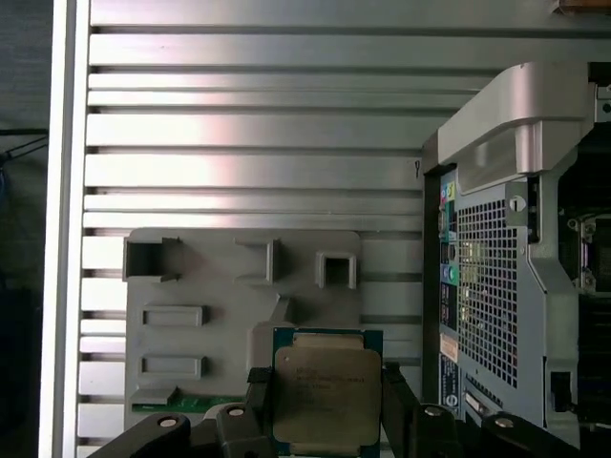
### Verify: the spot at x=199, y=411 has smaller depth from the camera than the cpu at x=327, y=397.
No.

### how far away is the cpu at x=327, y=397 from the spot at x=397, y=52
336 mm.

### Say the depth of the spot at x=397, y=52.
367 mm.

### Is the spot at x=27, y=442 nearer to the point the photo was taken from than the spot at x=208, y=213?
No.

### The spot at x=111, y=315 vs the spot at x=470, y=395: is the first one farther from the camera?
Yes.

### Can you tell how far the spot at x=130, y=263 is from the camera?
321 mm.

